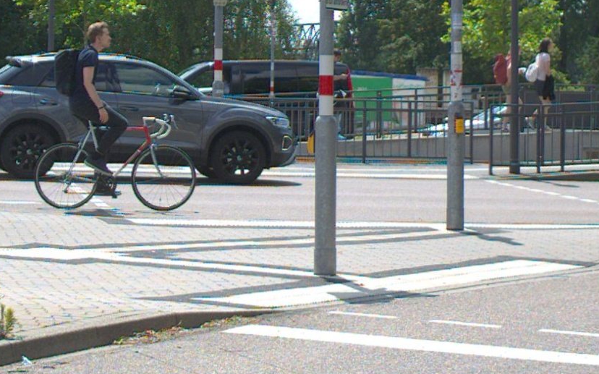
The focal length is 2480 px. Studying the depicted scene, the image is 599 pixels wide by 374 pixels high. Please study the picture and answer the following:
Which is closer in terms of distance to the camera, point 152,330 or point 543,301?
point 152,330

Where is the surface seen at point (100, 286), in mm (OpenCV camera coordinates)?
(-1434, 708, 17819)

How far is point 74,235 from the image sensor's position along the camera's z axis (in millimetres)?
21955

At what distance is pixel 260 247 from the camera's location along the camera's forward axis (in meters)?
21.7

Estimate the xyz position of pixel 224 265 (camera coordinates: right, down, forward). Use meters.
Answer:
(-0.59, 0.61, 19.61)

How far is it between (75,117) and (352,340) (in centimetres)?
1080

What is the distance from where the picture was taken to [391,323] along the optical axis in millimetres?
15720

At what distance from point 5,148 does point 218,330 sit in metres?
15.6

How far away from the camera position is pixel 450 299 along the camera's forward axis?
17.8m

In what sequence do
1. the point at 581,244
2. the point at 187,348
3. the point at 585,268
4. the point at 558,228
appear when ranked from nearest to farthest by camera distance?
the point at 187,348 < the point at 585,268 < the point at 581,244 < the point at 558,228

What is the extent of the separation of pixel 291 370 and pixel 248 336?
1484mm

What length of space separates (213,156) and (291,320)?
14872mm

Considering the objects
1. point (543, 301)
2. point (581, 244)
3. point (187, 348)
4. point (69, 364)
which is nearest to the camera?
point (69, 364)

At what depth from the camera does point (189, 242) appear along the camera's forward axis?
71.9ft

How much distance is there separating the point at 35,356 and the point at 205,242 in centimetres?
922

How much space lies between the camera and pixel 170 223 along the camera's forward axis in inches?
951

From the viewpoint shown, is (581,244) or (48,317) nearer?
(48,317)

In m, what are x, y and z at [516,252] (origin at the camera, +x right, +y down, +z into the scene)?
(1.90, 0.56, 21.77)

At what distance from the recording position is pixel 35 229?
72.6 feet

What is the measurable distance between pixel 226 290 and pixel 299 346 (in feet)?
11.4

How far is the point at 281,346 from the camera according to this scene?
14337 mm

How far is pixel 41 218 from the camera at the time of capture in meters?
23.3

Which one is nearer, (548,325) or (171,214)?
(548,325)
